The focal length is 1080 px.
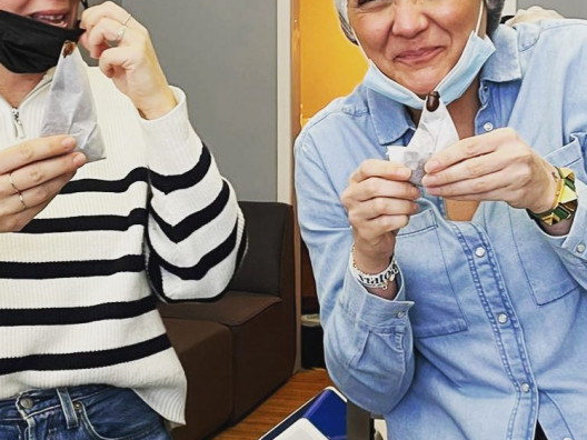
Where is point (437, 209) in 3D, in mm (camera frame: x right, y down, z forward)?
(200, -15, 1505)

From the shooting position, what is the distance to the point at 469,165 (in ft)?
4.16

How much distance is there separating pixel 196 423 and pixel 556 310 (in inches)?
102

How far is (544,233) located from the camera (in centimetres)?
136

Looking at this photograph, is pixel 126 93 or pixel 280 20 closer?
pixel 126 93

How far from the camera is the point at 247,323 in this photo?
4388 mm

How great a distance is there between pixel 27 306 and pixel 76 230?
120 millimetres

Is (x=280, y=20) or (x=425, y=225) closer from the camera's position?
(x=425, y=225)

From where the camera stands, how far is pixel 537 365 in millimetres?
1431

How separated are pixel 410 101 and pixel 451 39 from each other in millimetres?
102

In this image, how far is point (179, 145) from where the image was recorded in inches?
56.0

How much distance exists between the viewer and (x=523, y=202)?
1302mm

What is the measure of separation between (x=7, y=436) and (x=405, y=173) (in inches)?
23.5

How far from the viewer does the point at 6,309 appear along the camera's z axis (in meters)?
1.36

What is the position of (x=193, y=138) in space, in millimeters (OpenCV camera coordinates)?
(-133, -110, 1441)

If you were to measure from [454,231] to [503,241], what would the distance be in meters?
0.07

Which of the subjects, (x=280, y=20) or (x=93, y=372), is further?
(x=280, y=20)

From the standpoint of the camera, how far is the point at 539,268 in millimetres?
1441

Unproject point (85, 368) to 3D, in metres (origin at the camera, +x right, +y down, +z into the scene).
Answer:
(-0.27, 0.19, 1.38)

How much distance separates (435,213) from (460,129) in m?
0.14

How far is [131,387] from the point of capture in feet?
4.71
